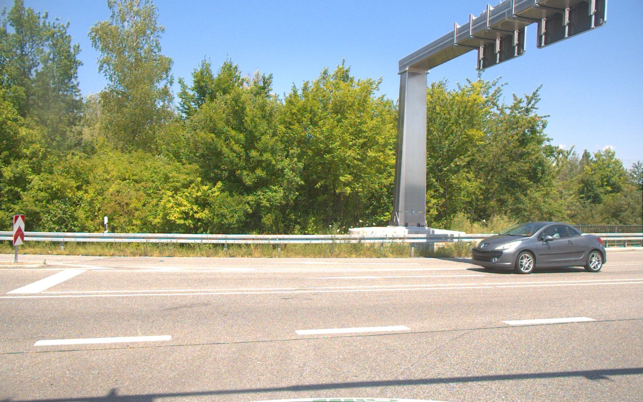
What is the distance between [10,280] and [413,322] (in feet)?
29.0

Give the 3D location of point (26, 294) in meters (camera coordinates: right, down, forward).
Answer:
(-5.18, 1.58, 9.32)

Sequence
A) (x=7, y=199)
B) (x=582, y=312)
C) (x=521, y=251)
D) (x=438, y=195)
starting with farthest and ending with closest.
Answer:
1. (x=438, y=195)
2. (x=7, y=199)
3. (x=521, y=251)
4. (x=582, y=312)

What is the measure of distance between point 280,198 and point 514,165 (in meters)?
15.1

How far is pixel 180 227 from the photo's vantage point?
72.2 feet

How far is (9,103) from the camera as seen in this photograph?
1026 inches

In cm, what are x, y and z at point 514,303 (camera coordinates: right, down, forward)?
(320, 171, 923)

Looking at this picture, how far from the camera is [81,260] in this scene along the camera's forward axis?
17258mm

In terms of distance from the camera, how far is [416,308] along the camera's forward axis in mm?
8666

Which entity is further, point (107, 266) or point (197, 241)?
point (197, 241)

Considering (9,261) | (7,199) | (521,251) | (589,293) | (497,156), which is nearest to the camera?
(589,293)

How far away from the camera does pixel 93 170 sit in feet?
76.8

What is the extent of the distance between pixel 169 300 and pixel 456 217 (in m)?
20.6

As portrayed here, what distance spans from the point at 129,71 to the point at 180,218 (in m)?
15.3

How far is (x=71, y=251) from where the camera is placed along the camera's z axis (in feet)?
64.1

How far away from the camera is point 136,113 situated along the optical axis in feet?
102

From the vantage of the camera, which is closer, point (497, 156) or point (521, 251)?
point (521, 251)

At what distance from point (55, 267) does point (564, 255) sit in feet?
45.3

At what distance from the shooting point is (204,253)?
19.8 m

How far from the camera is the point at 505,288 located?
1107 centimetres

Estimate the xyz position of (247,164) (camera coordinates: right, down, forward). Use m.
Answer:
(-3.24, -1.28, 22.11)

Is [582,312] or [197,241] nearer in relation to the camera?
[582,312]

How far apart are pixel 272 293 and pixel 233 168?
40.8 feet
